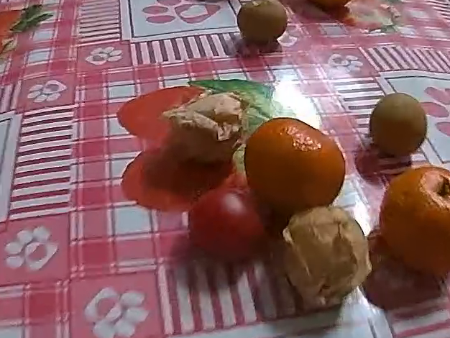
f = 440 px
Listing them right to left as the camera sees them, which should I name first, the mandarin @ (296, 170) or the small red tomato @ (224, 222)?
The mandarin.
If you stood facing the lens, would the small red tomato @ (224, 222) be on your right compared to the tan round fruit @ (396, 118)?
Yes.
